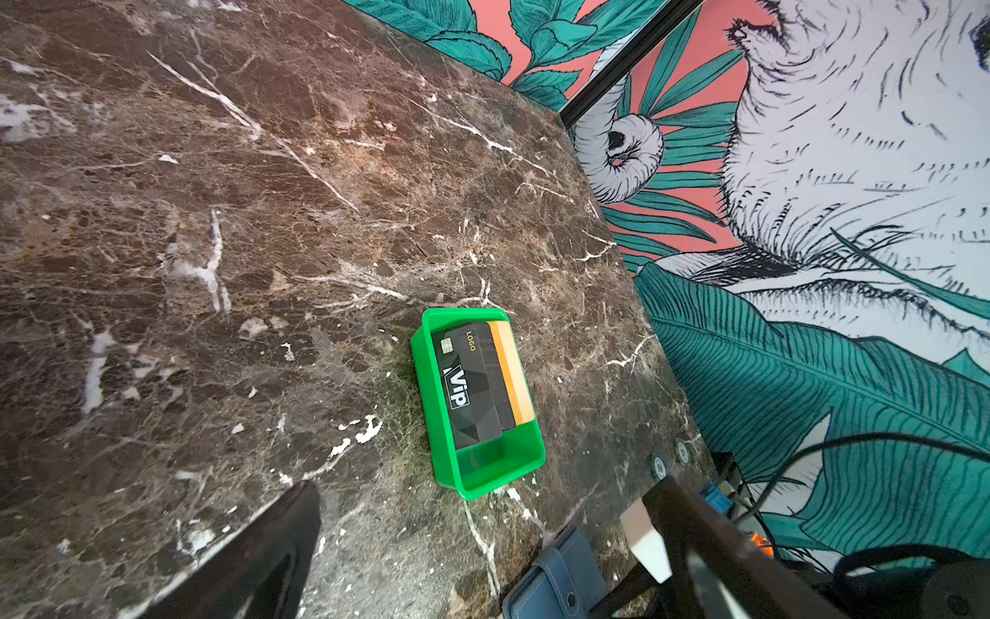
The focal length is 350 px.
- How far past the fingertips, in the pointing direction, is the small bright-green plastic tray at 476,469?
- 0.136 m
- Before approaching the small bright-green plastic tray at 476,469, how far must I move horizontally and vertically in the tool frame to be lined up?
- left by 0.005 m / down by 0.158 m
